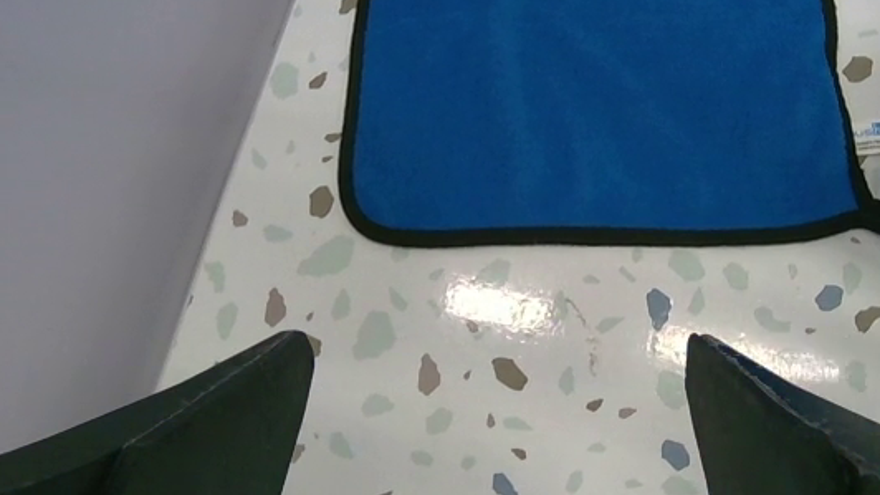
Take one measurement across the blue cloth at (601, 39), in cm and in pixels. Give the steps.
Real size ≈ 27.7 cm
Endpoints: (356, 39), (826, 39)
Apparent size = 826 − 356 = 470 px
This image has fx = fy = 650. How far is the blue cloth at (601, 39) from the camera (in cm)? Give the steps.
Depth = focal length × real size ÷ apparent size = 650 × 27.7 ÷ 470 = 38.3 cm
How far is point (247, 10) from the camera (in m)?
0.39
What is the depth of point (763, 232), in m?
0.34
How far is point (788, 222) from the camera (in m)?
0.34
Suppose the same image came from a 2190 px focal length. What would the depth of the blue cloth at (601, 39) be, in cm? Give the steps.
Depth = focal length × real size ÷ apparent size = 2190 × 27.7 ÷ 470 = 129.1 cm
